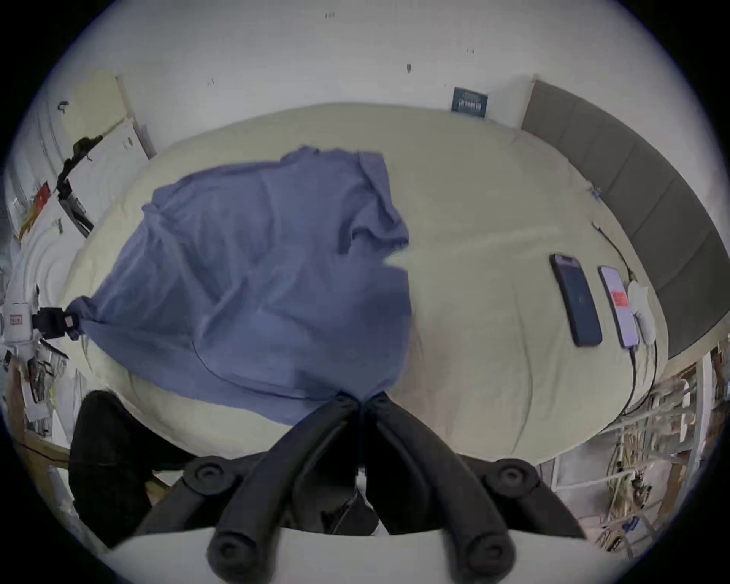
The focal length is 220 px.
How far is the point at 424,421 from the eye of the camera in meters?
0.17

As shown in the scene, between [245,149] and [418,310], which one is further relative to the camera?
[245,149]

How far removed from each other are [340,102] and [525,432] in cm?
122.5

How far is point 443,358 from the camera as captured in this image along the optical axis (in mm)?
194

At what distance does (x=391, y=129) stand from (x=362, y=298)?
52.1cm

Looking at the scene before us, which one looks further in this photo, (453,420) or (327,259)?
(327,259)

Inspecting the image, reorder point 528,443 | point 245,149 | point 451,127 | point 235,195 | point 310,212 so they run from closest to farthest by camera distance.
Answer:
point 528,443 < point 310,212 < point 235,195 < point 245,149 < point 451,127

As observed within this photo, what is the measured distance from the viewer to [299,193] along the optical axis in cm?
29.2

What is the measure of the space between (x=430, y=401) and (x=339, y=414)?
0.428 feet

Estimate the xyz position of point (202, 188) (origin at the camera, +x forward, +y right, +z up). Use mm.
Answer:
(332, -338, 216)

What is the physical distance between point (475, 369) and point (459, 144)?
53.0 cm

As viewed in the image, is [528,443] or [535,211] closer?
[528,443]

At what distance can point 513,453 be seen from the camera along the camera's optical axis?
14.1cm

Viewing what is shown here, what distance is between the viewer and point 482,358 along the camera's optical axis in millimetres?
192

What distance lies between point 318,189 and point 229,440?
0.34m

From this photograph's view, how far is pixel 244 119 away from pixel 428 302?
1.26m

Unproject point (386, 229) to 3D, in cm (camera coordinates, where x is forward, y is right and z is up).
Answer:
(25.9, 2.6, 7.8)

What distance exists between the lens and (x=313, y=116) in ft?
1.93

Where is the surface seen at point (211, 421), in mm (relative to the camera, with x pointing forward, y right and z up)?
(164, -163, -136)

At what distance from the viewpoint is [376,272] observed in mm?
234

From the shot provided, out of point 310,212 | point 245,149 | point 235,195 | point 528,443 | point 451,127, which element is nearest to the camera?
point 528,443

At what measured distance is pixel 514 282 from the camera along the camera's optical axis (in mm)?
236

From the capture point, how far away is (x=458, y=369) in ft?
0.62
